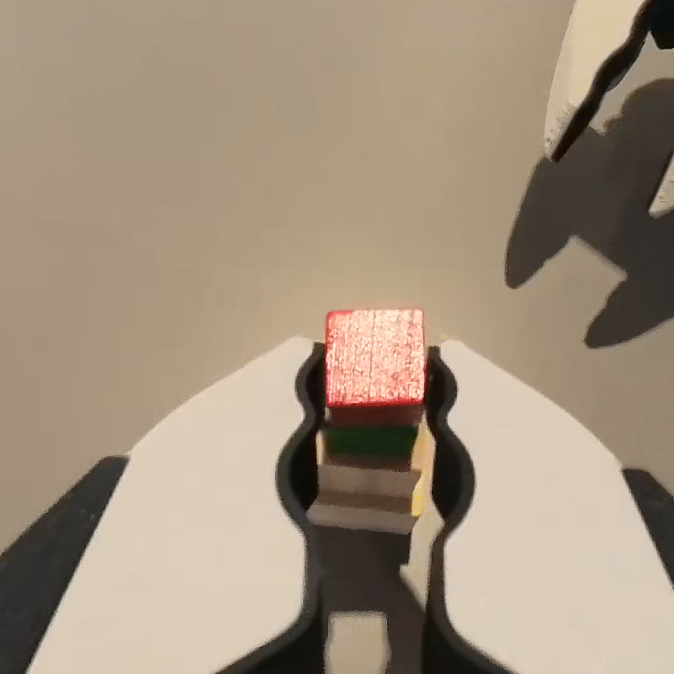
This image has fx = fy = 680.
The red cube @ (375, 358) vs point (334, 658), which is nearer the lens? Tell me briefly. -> For the red cube @ (375, 358) versus point (334, 658), closer to the camera is the red cube @ (375, 358).
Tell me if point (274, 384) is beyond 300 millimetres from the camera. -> nope
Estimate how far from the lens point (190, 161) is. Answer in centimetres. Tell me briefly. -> The camera is separated from point (190, 161) by 34 centimetres.
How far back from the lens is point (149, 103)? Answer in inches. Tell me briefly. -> Seen from the camera, point (149, 103) lies at a depth of 14 inches.
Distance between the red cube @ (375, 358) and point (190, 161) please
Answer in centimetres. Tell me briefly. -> The straight-line distance between the red cube @ (375, 358) and point (190, 161) is 24 centimetres.
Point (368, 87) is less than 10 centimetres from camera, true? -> nope
